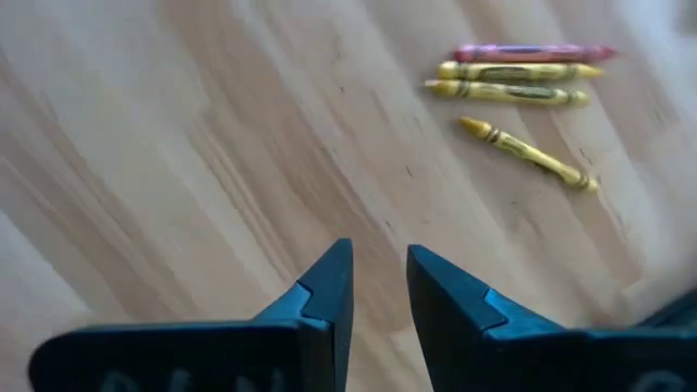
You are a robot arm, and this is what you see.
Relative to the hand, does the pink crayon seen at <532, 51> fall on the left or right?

right

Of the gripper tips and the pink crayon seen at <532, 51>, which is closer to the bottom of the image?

The gripper tips.

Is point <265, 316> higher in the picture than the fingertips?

No.

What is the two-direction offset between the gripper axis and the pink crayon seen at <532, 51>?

8.9 centimeters to the right; 6.3 centimeters up.

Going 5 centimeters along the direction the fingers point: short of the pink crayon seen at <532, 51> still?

Yes.

